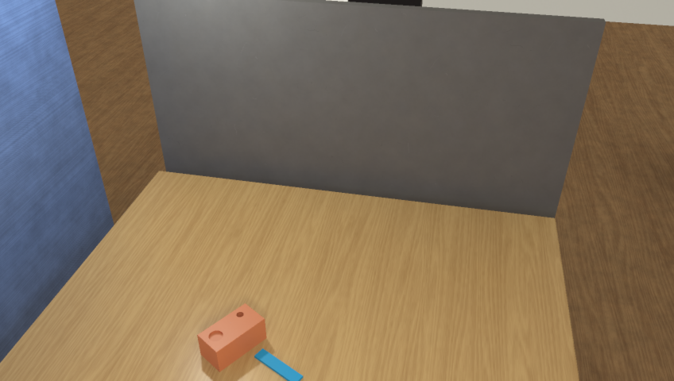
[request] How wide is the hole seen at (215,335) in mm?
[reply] 22
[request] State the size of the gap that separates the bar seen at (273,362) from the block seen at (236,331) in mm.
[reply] 15
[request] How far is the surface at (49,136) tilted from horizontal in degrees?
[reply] 90
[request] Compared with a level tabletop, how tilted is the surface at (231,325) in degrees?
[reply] 0
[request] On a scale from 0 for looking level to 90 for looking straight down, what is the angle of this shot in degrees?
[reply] 35
